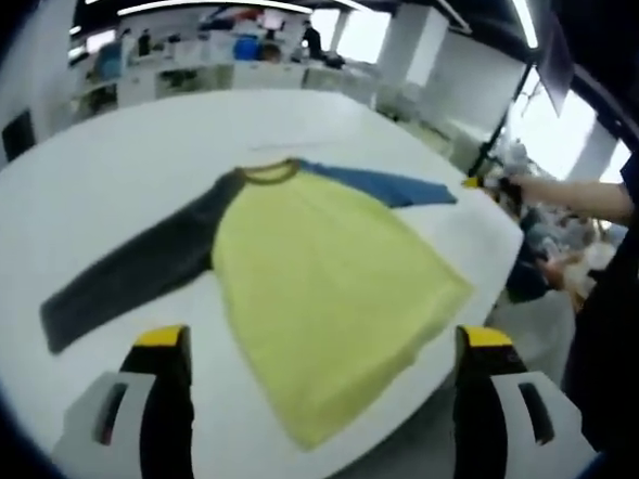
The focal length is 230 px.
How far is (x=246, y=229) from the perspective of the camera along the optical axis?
1.072ft

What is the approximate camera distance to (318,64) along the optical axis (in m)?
2.256

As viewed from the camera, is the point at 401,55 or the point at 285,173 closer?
the point at 285,173

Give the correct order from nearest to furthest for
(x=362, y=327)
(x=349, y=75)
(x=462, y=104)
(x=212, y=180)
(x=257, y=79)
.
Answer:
(x=362, y=327) < (x=212, y=180) < (x=257, y=79) < (x=349, y=75) < (x=462, y=104)

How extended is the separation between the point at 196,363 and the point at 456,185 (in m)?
0.790

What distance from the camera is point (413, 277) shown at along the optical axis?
0.341 m

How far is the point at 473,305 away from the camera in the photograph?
1.096ft

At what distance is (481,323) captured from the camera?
0.308m

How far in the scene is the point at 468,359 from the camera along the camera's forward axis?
0.239 ft

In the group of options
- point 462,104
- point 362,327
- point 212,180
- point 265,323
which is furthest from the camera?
point 462,104

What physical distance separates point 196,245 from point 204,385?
18.1 centimetres

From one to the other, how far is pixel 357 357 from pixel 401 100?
368.6cm

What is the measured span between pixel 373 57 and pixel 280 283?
5487 millimetres

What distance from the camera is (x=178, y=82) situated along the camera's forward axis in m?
3.163

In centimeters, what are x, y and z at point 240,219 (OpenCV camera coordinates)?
(-12.0, -3.0, 33.6)

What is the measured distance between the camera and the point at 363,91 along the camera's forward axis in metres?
2.218

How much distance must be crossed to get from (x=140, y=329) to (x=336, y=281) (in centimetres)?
26.4

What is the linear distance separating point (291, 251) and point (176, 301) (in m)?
0.170

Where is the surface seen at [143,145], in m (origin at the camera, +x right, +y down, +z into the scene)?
(-0.444, -0.232, 0.419)

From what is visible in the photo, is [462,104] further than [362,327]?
Yes

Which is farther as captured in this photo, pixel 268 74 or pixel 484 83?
pixel 484 83

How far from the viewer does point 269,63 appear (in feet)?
5.853

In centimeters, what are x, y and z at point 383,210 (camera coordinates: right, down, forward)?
(12.3, -5.5, 42.9)
